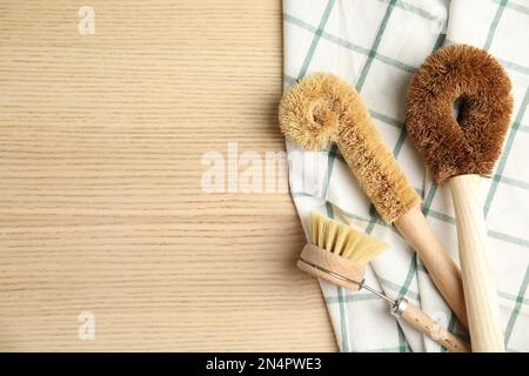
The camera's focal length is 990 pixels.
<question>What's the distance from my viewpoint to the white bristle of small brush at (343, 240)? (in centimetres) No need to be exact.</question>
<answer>70</answer>
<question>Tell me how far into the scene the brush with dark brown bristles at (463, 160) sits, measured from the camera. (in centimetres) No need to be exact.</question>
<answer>71</answer>
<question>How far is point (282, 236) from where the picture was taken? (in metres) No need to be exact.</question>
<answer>0.73</answer>
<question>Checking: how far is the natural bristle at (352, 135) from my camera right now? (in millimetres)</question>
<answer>711</answer>
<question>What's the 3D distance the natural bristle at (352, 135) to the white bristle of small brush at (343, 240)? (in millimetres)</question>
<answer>76</answer>
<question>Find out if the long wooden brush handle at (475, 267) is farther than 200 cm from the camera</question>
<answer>No</answer>
